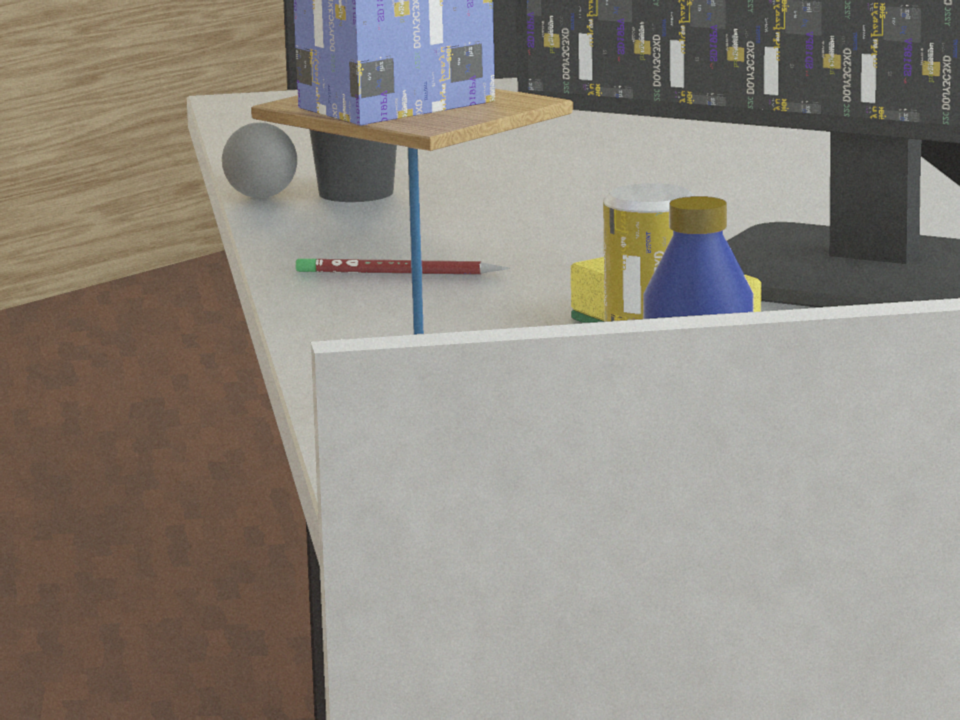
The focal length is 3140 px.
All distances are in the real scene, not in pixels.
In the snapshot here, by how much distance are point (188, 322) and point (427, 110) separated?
10.790ft

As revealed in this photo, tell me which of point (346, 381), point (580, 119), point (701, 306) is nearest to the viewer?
point (346, 381)

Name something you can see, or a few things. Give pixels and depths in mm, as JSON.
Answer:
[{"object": "ball", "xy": [259, 160], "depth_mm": 2322}]

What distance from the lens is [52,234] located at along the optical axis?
5.16 meters

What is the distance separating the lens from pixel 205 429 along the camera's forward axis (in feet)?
14.69

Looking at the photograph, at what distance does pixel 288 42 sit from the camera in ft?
10.03

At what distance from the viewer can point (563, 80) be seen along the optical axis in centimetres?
216.2

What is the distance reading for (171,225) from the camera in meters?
5.35

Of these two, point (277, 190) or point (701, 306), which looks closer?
point (701, 306)

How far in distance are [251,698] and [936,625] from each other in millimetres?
2012

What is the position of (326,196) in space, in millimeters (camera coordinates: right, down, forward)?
(-115, -122, 2345)

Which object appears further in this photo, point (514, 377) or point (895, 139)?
point (895, 139)

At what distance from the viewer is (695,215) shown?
161.9 cm

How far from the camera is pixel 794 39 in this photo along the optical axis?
2073 millimetres

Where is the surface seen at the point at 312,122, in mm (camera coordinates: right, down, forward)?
(-94, -133, 1758)

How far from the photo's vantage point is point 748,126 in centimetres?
255.1

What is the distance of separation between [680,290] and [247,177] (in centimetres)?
76.3

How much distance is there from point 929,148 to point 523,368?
148.8 cm
